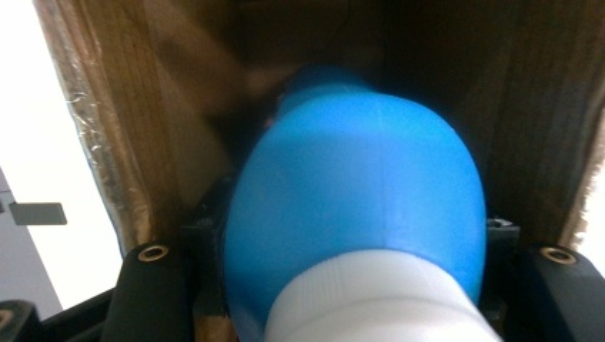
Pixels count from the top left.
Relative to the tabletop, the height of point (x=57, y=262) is 0.0 centimeters.
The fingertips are 12.1 centimeters off the tabletop.
